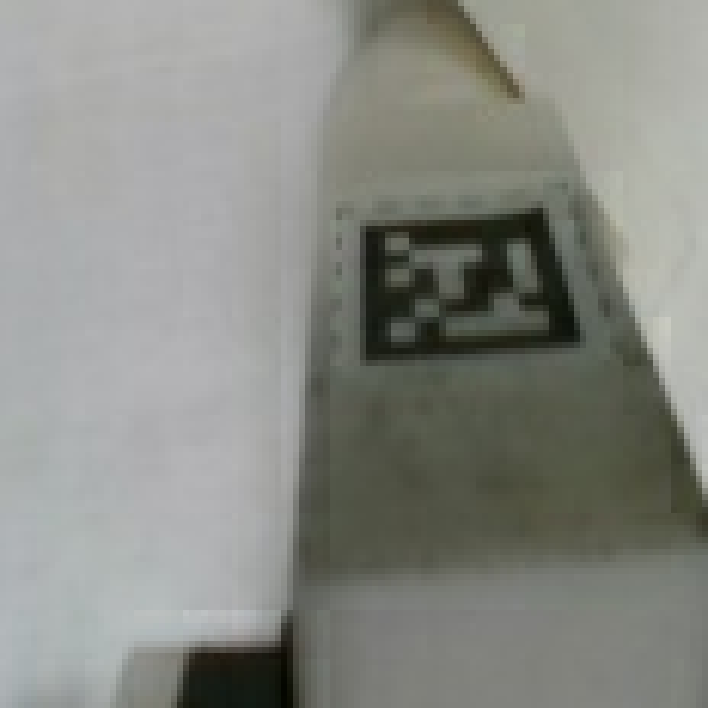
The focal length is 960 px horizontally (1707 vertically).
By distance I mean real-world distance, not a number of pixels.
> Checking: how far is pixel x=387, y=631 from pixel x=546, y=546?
0.4 inches
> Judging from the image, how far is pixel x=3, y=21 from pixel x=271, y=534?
2.5 inches
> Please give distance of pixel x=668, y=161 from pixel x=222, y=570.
3.3 inches
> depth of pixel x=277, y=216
6.1 inches
